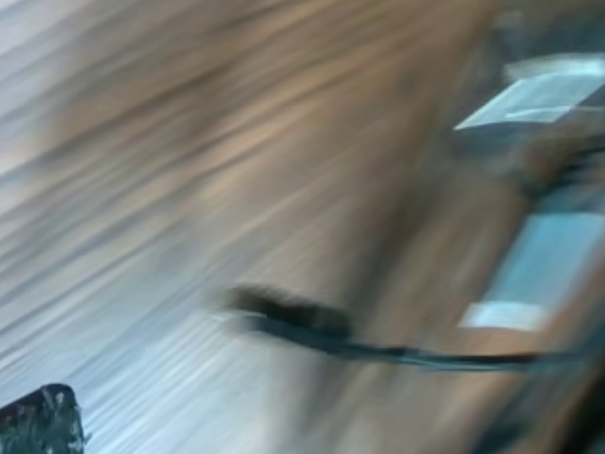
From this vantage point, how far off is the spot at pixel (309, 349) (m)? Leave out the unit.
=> 0.272
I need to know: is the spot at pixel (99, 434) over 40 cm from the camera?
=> No.
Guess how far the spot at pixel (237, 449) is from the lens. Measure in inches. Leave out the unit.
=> 10.2
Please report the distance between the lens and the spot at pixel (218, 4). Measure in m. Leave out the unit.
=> 0.213
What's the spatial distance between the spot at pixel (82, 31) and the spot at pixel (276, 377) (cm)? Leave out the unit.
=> 15.2
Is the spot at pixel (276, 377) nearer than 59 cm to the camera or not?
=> Yes.
